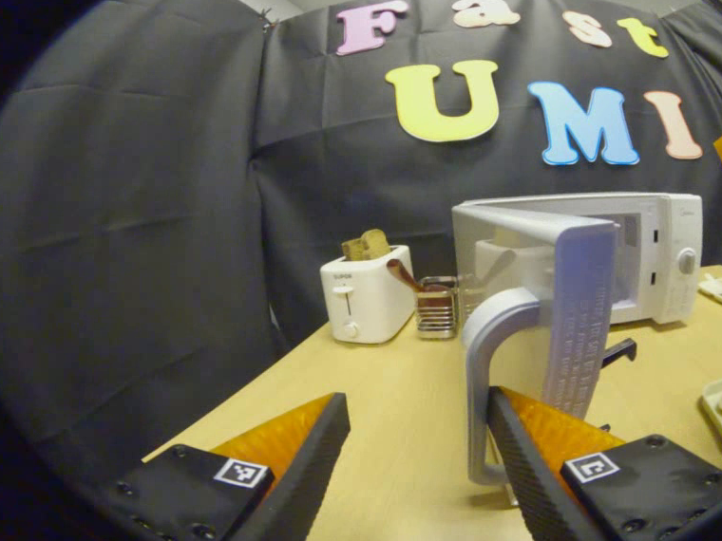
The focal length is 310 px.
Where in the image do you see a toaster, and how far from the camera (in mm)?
(366, 297), 545 mm

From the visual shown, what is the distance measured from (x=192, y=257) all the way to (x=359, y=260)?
50.5 cm

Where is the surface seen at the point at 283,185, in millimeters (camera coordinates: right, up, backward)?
(-258, 306, -927)

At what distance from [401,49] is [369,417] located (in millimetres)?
1166

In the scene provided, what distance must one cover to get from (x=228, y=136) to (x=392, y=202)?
599mm

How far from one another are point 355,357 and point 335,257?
47.1cm

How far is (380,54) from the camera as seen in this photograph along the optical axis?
798 millimetres

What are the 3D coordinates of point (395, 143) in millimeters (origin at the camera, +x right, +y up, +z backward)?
(89, 415, -803)

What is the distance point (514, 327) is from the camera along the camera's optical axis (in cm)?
12.4

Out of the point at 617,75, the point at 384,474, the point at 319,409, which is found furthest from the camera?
the point at 617,75

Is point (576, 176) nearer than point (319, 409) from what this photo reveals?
No

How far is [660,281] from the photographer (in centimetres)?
33.1

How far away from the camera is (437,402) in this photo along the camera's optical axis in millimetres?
374

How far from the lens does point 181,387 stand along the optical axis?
2.304ft

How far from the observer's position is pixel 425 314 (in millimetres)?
562

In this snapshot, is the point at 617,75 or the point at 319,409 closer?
the point at 319,409

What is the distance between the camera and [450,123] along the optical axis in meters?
0.754

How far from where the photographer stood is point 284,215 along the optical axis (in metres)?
0.956
